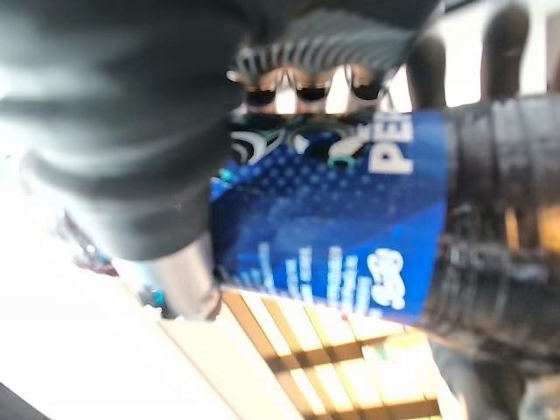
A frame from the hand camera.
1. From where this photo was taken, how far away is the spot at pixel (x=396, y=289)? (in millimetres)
82
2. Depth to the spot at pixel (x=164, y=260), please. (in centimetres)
7.4
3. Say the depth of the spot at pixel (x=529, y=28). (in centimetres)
10.3
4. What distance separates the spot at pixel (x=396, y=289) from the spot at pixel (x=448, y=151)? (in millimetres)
43
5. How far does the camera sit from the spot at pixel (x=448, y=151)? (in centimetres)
8.0
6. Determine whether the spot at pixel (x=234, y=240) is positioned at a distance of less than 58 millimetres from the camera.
Nope
